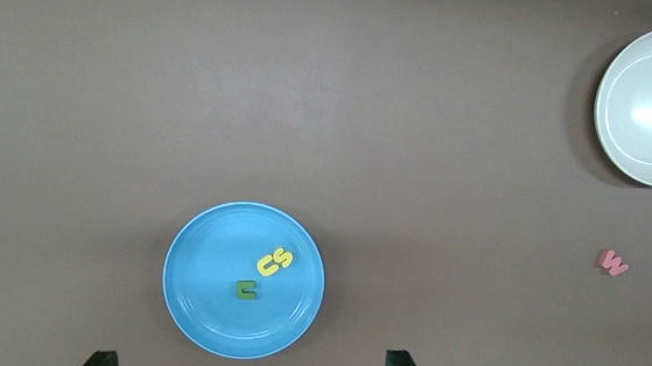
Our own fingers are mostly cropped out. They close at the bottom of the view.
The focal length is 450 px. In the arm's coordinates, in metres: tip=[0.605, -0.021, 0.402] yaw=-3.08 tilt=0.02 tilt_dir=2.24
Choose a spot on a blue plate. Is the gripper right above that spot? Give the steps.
Blue plate: at (244, 277)
Going straight down, the gripper lands at: (269, 207)
Error right in the picture ≈ -0.035 m
Error up in the picture ≈ -0.093 m
Picture right, in the arm's axes = (cos(yaw), sin(yaw)) = (cos(-3.08), sin(-3.08)) = (-0.998, -0.062)
Picture up, in the arm's axes = (-sin(yaw), cos(yaw)) = (0.062, -0.998)
Move = error right × picture right + error up × picture up = -0.035 × (-0.998, -0.062) + (-0.093) × (0.062, -0.998) = (0.029, 0.095) m
New position = tip + move = (0.605, -0.021) + (0.029, 0.095) = (0.634, 0.074) m
Distance to move = √(0.029² + 0.095²) = 0.099 m
Lined up (within 0.02 m)? 0.099 ≥ 0.02, so no
